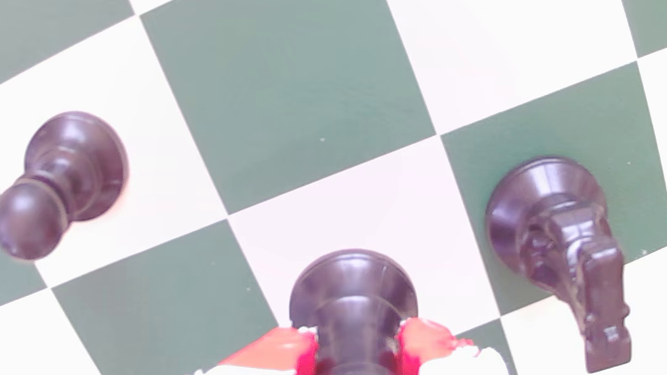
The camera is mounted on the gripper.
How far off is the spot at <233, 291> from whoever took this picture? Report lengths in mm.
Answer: approximately 134 millimeters
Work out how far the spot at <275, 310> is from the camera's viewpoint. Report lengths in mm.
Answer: approximately 136 millimeters
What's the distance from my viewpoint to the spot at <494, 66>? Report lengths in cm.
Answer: approximately 12.1 centimeters
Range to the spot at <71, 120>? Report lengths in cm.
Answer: approximately 12.0 centimeters
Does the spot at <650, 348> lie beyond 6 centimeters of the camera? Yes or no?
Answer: yes
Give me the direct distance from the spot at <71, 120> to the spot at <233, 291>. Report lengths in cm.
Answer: approximately 4.1 centimeters
